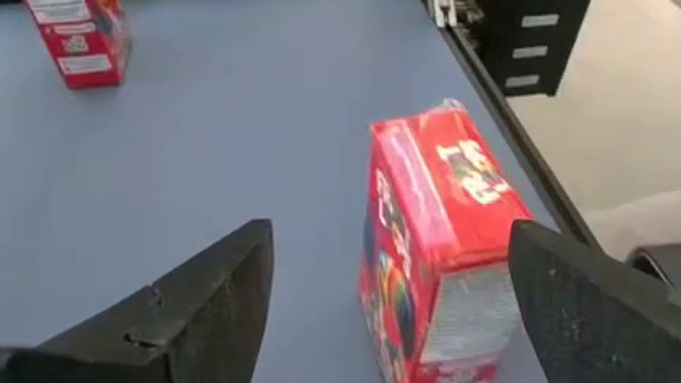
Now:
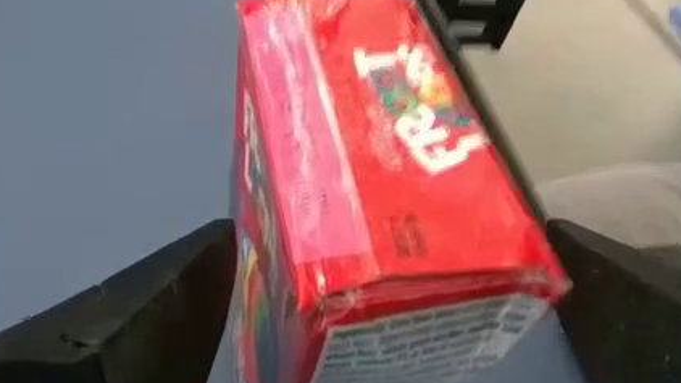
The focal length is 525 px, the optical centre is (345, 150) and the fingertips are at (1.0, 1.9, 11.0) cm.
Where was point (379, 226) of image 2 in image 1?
[459, 230]
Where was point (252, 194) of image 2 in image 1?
[387, 226]
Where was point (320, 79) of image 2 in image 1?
[421, 162]
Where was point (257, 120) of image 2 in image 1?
[390, 185]
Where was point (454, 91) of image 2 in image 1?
[491, 162]
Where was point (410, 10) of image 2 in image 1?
[464, 118]
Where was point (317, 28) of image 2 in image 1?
[416, 135]
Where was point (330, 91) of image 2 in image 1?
[427, 168]
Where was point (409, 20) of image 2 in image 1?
[463, 126]
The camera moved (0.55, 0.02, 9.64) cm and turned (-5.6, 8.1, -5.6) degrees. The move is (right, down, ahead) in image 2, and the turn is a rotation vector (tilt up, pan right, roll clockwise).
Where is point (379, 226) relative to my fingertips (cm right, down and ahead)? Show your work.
Match in image 1: (459, 230)
Lens distortion: small
With the camera's turn undone = (459, 230) rotated by (5.6, -8.1, 5.6) degrees = (377, 184)
Shift in y = 184 - 226 = -42 px
Pixels from centre = 184 - 150 = 34 px
Depth = (focal length * move down - pixels from centre * move ahead) / shift = (525 * 0.02 - 34 * 9.64) / (-42) = (10.5 - 327.76) / (-42) = -317.26 / (-42) = 7.6 cm
Right of the camera = (x - centre x) * depth / focal length = (379 - 345) * 7.6 / 525 = 0.5 cm
Down from the camera = (y - centre y) * depth / focal length = (226 - 150) * 7.6 / 525 = 1.1 cm
Offset = (right, down, depth) - fingertips = (0.5, 1.1, 7.6) - (1.0, 1.9, 11.0) = (-0.5, -0.8, -3.4) cm
Between the fingers? no
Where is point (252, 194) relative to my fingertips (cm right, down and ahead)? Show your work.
Match in image 1: (387, 226)
Lens distortion: small
With the camera's turn undone = (387, 226) rotated by (5.6, -8.1, 5.6) degrees = (308, 174)
Shift in x = 308 - 252 = 56 px
Pixels from centre = 308 - 345 = -37 px
Depth = (focal length * move right - pixels from centre * move ahead) / shift = (525 * 0.55 - (-37) * 9.64) / 56 = (288.75 - (-356.68)) / 56 = 645.43 / 56 = 11.5 cm
Right of the camera = (x - centre x) * depth / focal length = (252 - 345) * 11.5 / 525 = -2.0 cm
Down from the camera = (y - centre y) * depth / focal length = (194 - 150) * 11.5 / 525 = 1.0 cm
Offset = (right, down, depth) - fingertips = (-2.0, 1.0, 11.5) - (1.0, 1.9, 11.0) = (-3.0, -0.9, 0.5) cm
Between the fingers? maybe
